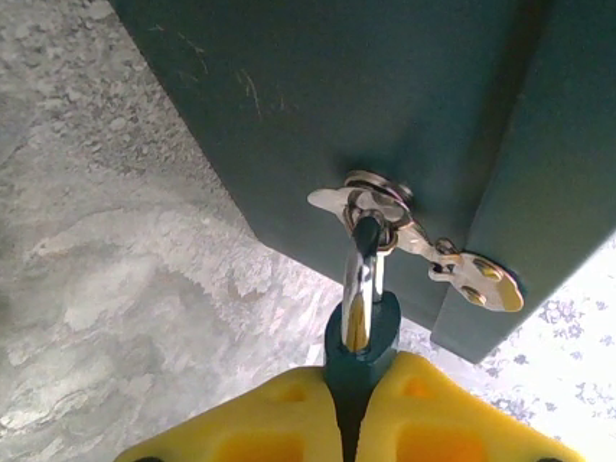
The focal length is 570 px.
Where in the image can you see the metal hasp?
(447, 259)

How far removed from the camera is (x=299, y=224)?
0.427ft

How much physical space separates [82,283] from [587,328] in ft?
1.864

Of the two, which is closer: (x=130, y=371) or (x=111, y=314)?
(x=111, y=314)

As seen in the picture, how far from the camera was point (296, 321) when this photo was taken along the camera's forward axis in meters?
0.267

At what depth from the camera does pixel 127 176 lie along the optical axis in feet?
0.345

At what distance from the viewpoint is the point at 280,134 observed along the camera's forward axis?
91mm

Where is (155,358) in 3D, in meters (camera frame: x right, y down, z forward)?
(-0.039, 0.033, 0.152)

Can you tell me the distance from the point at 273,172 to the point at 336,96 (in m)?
0.041

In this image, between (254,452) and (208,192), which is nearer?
(254,452)

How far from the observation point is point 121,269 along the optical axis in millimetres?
118

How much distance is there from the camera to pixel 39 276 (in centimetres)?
9.7

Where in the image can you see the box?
(348,12)

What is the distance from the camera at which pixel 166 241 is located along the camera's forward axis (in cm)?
12.9

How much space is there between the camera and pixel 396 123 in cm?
6.8

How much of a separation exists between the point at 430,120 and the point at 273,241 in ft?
0.345

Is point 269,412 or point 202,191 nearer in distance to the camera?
point 269,412

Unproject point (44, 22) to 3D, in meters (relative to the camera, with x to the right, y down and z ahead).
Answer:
(-0.035, -0.027, 0.074)

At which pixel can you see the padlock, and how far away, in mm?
(362, 347), 83 mm

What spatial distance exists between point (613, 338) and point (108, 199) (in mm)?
581
